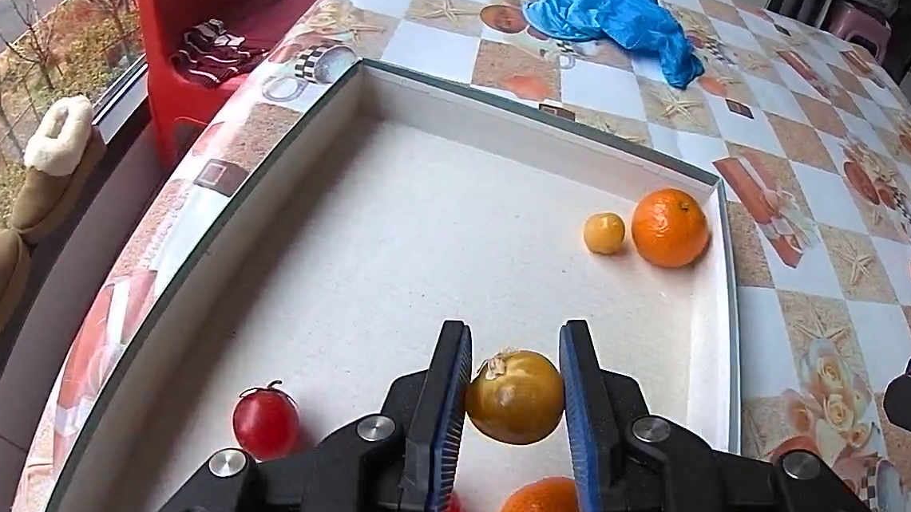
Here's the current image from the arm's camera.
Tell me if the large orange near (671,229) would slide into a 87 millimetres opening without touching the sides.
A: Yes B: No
A
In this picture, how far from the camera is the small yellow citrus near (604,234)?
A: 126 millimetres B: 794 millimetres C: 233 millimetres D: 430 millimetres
C
